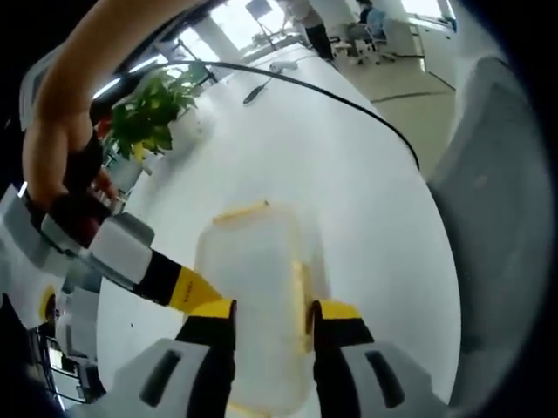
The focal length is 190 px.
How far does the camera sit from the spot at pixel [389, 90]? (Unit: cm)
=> 137.1 cm.
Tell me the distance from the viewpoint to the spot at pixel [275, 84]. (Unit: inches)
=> 20.8 in.
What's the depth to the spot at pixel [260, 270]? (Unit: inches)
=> 8.6 in.
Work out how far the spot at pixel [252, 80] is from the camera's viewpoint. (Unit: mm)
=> 712 mm.
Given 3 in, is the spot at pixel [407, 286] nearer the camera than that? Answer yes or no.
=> No.
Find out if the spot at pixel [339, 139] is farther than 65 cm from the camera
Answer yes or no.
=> No.
